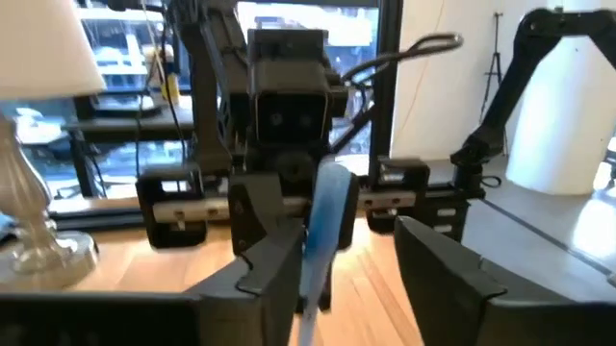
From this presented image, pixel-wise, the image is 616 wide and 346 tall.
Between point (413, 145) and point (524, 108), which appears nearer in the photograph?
point (524, 108)

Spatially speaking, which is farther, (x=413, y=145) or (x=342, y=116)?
(x=413, y=145)

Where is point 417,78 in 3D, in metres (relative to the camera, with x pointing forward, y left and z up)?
(3.122, -1.071, 0.988)

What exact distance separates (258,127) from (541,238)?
2543 mm

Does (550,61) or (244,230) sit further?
(550,61)

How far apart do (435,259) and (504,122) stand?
779 millimetres

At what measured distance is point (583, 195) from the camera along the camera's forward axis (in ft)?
9.12

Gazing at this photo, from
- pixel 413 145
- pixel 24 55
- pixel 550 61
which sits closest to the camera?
pixel 24 55

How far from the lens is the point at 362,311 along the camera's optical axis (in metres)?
0.42

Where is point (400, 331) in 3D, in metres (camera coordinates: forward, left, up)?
(0.392, -0.114, -0.196)

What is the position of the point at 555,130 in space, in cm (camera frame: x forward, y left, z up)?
(260.9, -207.4, 39.2)

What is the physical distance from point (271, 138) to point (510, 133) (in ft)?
11.72

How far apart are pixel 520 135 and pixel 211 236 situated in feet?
10.48

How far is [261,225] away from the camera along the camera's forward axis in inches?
7.03

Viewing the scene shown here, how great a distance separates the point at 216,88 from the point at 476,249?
2021mm

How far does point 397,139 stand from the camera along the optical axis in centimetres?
333.9

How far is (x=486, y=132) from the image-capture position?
701 mm

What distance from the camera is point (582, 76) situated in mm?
2385

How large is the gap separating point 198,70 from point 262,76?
356 mm

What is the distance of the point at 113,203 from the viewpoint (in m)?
0.72

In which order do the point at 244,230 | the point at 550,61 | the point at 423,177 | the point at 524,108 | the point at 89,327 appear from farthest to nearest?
the point at 524,108 > the point at 550,61 > the point at 423,177 > the point at 244,230 > the point at 89,327

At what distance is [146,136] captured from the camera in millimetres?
911

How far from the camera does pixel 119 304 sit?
0.116ft
